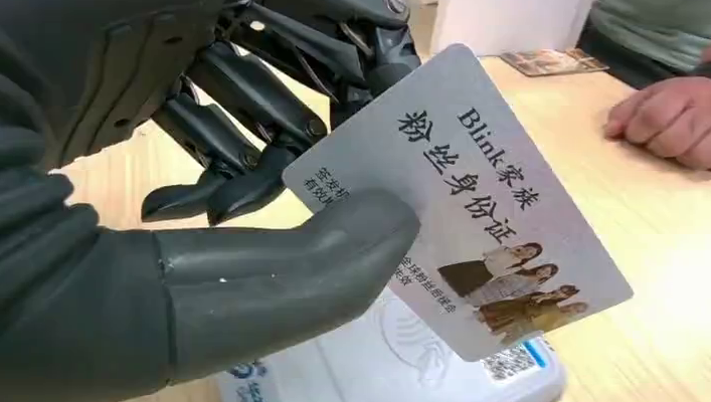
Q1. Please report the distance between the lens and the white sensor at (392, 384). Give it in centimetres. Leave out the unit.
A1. 16.2

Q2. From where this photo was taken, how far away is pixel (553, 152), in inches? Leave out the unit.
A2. 13.7

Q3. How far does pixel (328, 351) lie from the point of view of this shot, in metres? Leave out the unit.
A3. 0.171

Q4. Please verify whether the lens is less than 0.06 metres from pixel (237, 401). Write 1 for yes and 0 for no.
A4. 0

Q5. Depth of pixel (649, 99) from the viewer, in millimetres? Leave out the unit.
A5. 360

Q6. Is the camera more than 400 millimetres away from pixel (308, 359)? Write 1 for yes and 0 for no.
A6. 0

